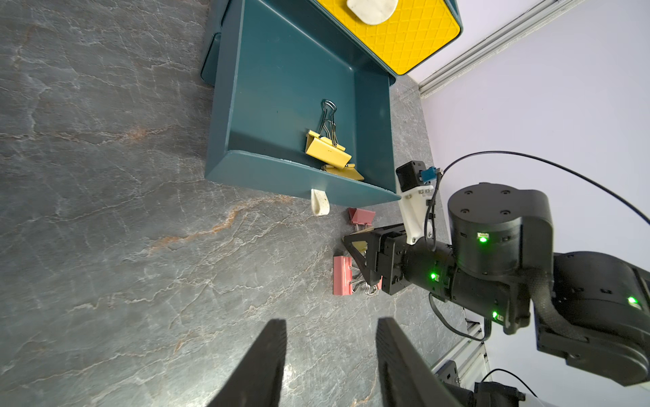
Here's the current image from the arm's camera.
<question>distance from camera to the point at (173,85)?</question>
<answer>Close to 25.0 centimeters.</answer>
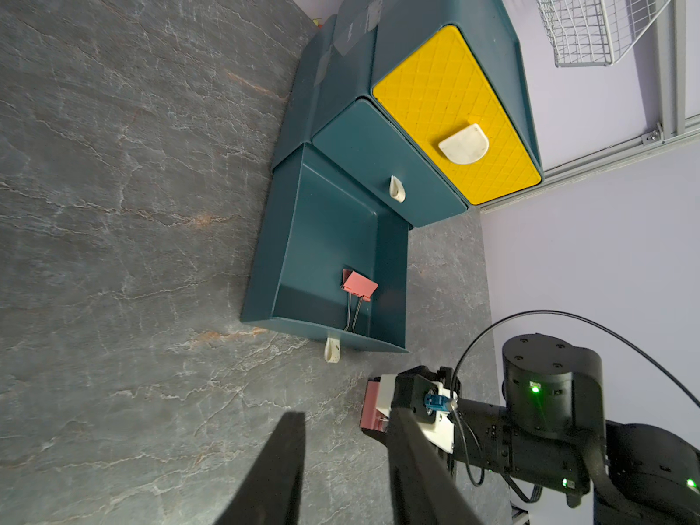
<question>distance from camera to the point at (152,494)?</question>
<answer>Close to 20.9 centimeters.</answer>
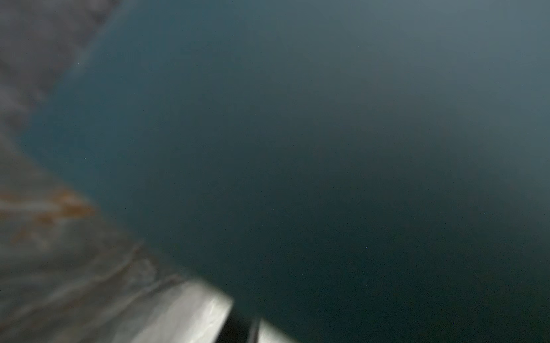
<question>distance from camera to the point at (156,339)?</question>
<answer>Close to 7.1 centimeters.</answer>
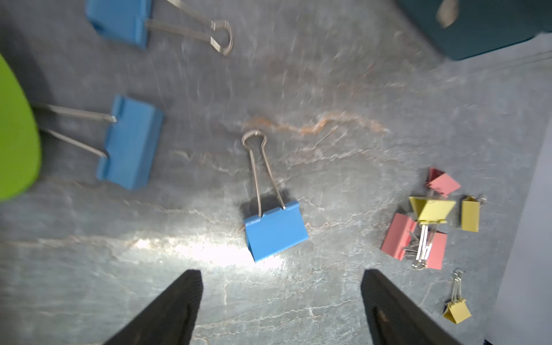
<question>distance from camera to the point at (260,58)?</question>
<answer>Close to 16.1 centimeters.</answer>
